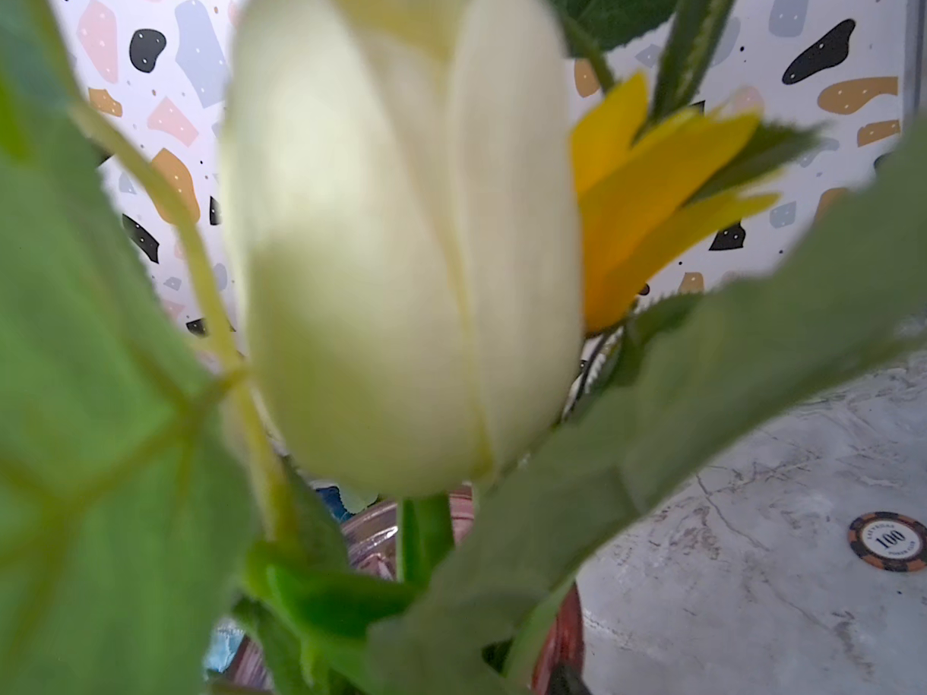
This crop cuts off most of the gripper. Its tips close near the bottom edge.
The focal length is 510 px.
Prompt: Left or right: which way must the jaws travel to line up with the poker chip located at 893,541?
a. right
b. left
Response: a

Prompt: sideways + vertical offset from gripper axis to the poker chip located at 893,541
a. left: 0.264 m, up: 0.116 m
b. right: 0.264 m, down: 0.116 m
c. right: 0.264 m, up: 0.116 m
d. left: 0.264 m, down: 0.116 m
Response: b

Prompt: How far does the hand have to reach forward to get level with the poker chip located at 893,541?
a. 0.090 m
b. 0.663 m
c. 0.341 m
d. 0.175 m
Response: d

